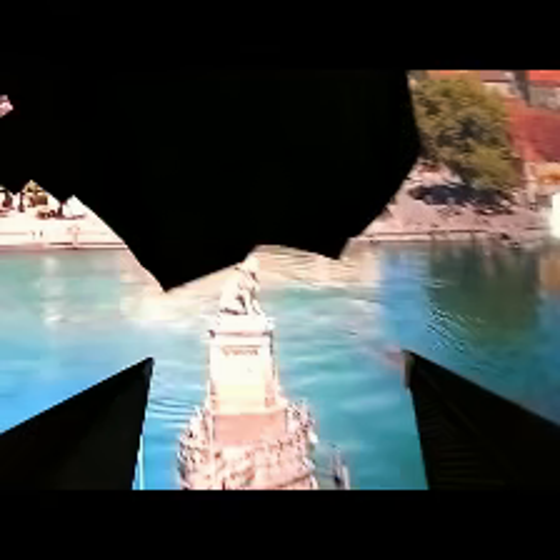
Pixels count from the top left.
Query: Tell me how far into the scene the surface at 141,346 sits, measured from the camera. Answer in cm.
Result: 36.3 cm
Query: Can you tell how far the surface at 348,408 is from the camera? Answer in cm.
Result: 40.3 cm
Query: Please estimate how far the surface at 253,311 lies from the surface at 348,408. Answer in cm.
Result: 9.3 cm
